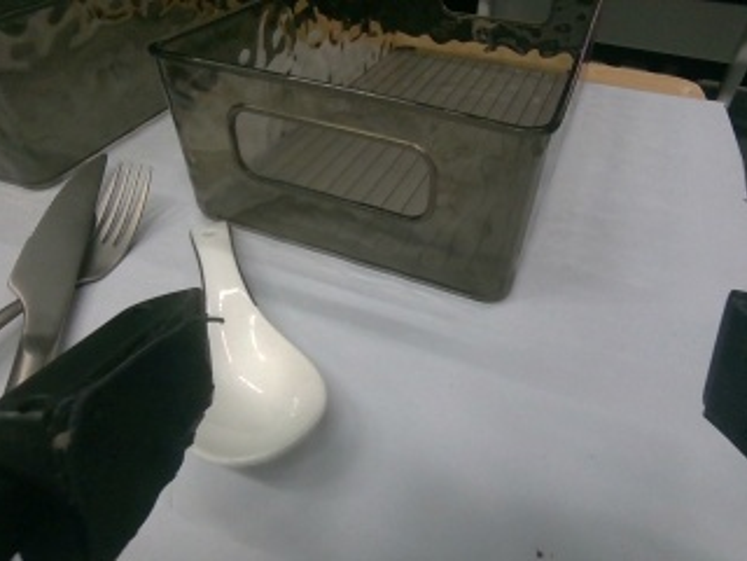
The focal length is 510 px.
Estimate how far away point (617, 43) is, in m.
1.529
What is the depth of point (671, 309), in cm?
20.8
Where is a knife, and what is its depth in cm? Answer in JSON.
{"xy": [47, 267], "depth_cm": 19.8}
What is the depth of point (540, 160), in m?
0.163
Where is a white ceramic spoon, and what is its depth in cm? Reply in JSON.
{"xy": [269, 393], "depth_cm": 16.0}
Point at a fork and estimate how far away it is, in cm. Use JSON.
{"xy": [122, 197], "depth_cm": 24.4}
